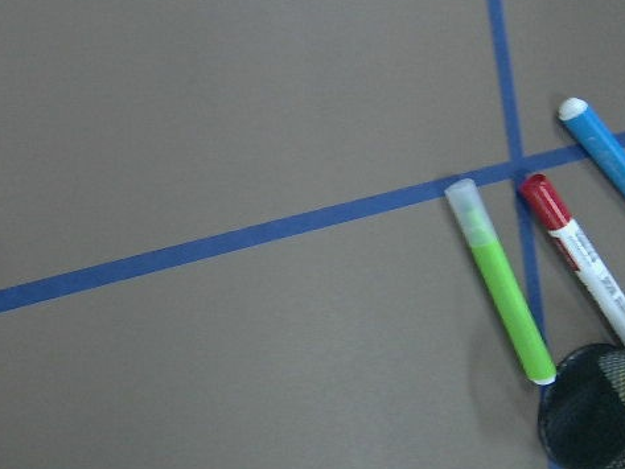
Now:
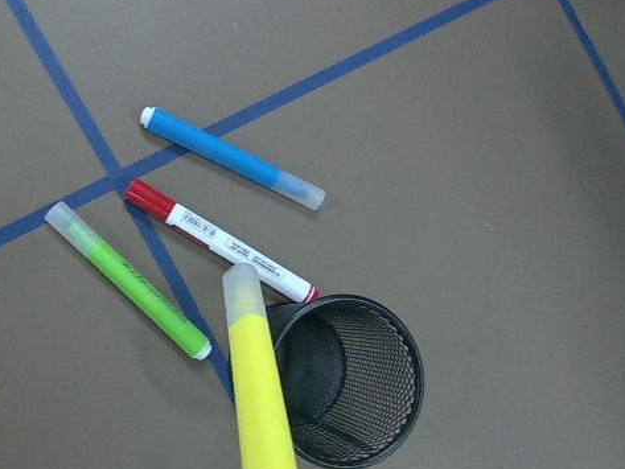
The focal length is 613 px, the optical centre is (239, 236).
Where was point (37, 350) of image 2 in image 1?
[396, 330]
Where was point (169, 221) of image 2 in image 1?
[555, 233]
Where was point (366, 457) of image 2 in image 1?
out of view
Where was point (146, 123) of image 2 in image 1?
[566, 116]
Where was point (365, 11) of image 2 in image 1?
out of view
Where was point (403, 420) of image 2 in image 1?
out of view
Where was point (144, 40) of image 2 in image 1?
[585, 19]
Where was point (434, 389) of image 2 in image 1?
out of view
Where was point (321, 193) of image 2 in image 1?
out of view
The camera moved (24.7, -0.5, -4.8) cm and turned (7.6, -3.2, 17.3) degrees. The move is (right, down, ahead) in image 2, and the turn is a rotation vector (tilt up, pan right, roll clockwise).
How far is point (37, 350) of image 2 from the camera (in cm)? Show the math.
Match in image 1: (396, 330)
Lens distortion: small
With the camera's turn undone = (396, 330) rotated by (-7.6, 3.2, -17.3) degrees = (471, 357)
Disparity in x = 471 - 37 = 434 px
Pixels from centre = 471 - 239 = 232 px
Depth = (focal length × move right - pixels from centre × move ahead) / disparity = (613 × 24.7 - 232 × (-4.8)) / 434 = (15141.1 - (-1113.6)) / 434 = 16254.7 / 434 = 37.5 cm
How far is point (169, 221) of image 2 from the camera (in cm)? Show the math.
Match in image 1: (555, 233)
Lens distortion: small
With the camera's turn undone = (555, 233) rotated by (-7.6, 3.2, -17.3) degrees = (595, 212)
Disparity in x = 595 - 169 = 426 px
Pixels from centre = 595 - 239 = 356 px
Depth = (focal length × move right - pixels from centre × move ahead) / disparity = (613 × 24.7 - 356 × (-4.8)) / 426 = (15141.1 - (-1708.8)) / 426 = 16849.9 / 426 = 39.6 cm
